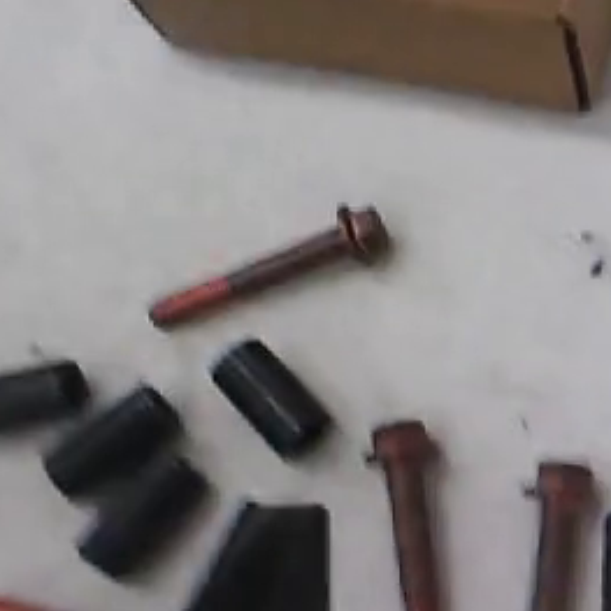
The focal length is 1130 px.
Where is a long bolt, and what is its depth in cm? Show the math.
Position in the image: (361, 238)
Edge pixels: (179, 290), (383, 226)
Apparent size = √((383 - 179)² + (290 - 226)²) = 214 px
Real size ≈ 6.4 cm
Distance from the camera = focal length · real size / apparent size = 1130 · 6.4 / 214 = 33.8 cm
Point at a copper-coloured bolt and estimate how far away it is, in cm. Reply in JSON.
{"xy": [568, 484], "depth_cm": 28.4}
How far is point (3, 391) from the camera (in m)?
0.320
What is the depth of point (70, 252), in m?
0.350
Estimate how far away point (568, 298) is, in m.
0.313
